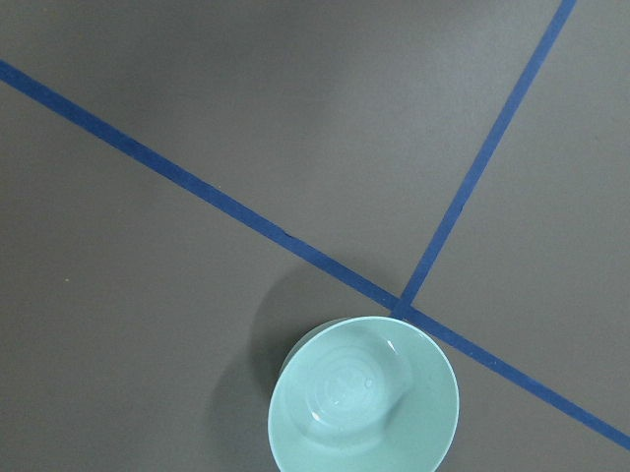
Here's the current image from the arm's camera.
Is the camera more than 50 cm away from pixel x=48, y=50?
No
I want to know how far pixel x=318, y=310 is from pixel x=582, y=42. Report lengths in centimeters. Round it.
About 27 cm
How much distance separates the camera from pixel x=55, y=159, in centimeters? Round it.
About 27 cm
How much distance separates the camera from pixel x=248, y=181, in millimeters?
About 291 mm
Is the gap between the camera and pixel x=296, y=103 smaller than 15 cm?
No
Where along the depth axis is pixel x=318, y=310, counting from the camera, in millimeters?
About 307 mm
